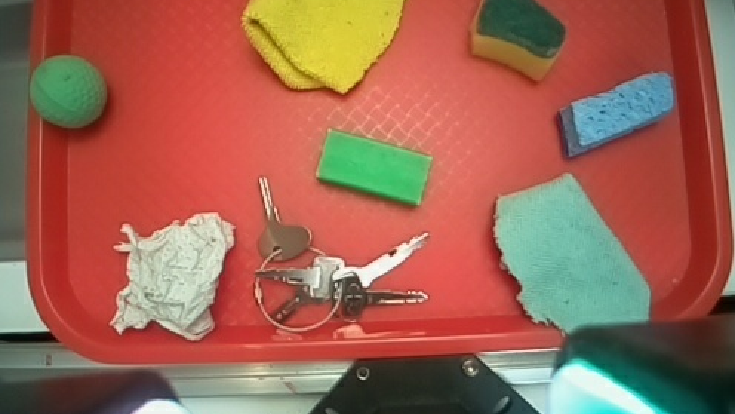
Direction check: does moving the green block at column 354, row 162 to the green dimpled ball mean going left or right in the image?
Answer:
Left.
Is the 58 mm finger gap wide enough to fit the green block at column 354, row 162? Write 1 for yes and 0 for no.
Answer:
1
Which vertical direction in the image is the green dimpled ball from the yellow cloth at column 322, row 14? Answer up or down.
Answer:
Down.
